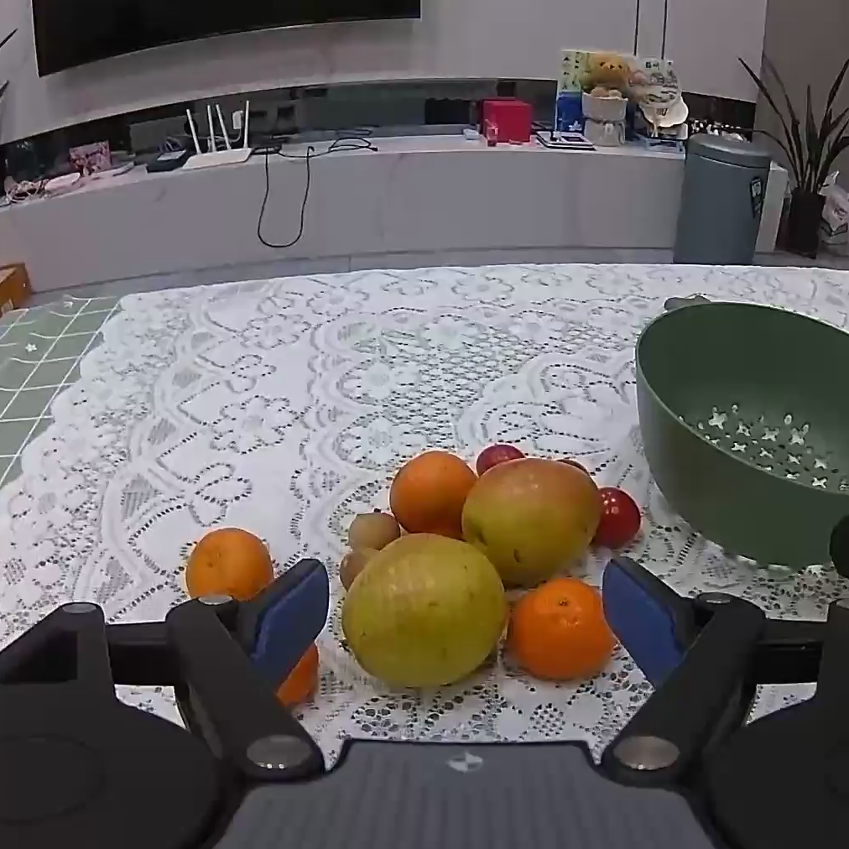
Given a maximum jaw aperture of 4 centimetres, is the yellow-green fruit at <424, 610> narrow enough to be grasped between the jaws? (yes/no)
No
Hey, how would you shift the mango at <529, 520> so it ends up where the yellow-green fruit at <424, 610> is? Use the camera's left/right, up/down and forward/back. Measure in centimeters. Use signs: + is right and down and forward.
[-4.5, 2.9, -4.5]
